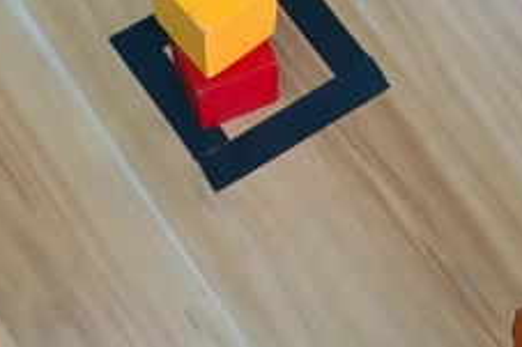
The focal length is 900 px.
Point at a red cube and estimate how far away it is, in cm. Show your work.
Position in the image: (249, 83)
Endpoints: (184, 87), (278, 83)
Size in the image = √((278 − 184)² + (87 − 83)²) = 94 px
Physical size ≈ 4.5 cm
Depth = focal length × physical size ÷ size in the image = 900 × 4.5 ÷ 94 = 43.1 cm
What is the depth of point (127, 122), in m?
0.448
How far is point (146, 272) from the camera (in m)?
0.429
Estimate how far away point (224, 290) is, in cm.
42.5
